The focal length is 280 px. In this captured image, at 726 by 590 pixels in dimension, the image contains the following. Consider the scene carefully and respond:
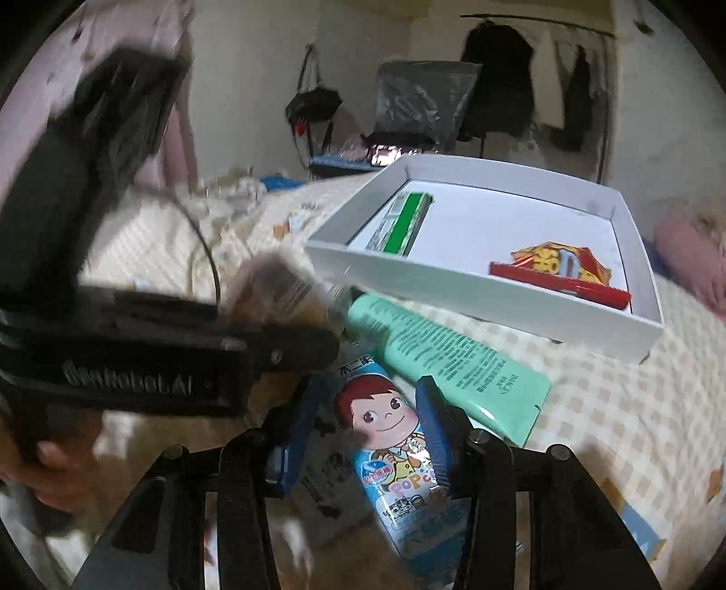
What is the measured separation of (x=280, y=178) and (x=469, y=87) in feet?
2.67

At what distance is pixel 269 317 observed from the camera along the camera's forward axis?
104 mm

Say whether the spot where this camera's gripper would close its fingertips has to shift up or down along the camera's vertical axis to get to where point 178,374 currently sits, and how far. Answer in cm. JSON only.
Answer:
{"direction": "up", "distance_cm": 2.0}

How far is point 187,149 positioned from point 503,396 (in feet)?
5.13

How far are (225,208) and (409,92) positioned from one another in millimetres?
930

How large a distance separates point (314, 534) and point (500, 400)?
0.10 meters

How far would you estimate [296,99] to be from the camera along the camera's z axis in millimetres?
1150

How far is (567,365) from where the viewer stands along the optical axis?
12.3 cm

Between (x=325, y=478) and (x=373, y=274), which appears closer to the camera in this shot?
(x=325, y=478)

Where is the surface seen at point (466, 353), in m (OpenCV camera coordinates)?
(0.047, 0.020, 0.127)

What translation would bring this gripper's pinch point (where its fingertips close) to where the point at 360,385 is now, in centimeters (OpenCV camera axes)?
(-0.4, -0.5, -1.2)

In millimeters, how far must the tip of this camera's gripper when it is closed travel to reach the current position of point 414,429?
34

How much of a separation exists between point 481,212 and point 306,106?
1.40 meters

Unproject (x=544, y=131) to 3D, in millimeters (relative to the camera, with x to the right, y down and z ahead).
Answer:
(926, -940, 1018)

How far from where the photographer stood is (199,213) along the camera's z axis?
465 millimetres

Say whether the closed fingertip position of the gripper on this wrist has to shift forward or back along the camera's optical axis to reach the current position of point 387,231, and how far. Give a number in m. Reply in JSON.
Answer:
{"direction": "forward", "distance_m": 0.115}

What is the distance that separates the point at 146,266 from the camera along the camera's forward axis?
0.34m

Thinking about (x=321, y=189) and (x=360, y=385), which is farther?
(x=321, y=189)

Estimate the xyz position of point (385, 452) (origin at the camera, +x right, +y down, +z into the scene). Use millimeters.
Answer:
(7, 53, 97)

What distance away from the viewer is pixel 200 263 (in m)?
0.35

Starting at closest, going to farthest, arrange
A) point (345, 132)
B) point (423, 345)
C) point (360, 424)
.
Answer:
point (360, 424) → point (423, 345) → point (345, 132)

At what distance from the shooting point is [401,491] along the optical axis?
0.284 ft

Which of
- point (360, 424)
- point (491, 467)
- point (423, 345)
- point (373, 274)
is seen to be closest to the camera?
point (491, 467)

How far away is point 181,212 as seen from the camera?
0.42m

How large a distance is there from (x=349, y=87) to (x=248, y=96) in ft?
2.12

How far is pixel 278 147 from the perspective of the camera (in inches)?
52.36

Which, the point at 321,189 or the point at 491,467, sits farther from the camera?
the point at 321,189
